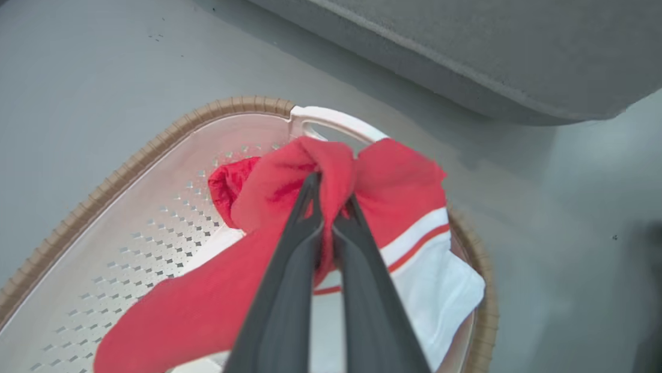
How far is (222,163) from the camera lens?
9.11 inches

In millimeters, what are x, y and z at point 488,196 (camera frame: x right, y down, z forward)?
(190, 12, 363)

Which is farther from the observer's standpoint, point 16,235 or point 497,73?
point 16,235

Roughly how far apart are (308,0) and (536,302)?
0.405 meters

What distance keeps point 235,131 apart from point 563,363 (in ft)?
1.307

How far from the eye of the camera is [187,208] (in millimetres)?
231

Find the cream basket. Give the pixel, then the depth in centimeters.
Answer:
(132,223), 19.5 centimeters

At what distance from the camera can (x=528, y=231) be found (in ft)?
1.157

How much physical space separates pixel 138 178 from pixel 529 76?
30.9 centimetres

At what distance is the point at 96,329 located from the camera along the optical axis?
205 mm

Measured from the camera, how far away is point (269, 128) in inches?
8.59

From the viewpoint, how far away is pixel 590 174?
378 millimetres

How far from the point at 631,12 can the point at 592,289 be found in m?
0.297

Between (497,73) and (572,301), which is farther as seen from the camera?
(572,301)

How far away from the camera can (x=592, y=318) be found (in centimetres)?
32.9

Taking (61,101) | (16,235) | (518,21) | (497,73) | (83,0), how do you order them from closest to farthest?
(518,21)
(497,73)
(16,235)
(61,101)
(83,0)

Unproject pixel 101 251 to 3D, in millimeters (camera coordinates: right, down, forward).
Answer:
(-148, 42, 184)

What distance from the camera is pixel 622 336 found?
32.5 centimetres
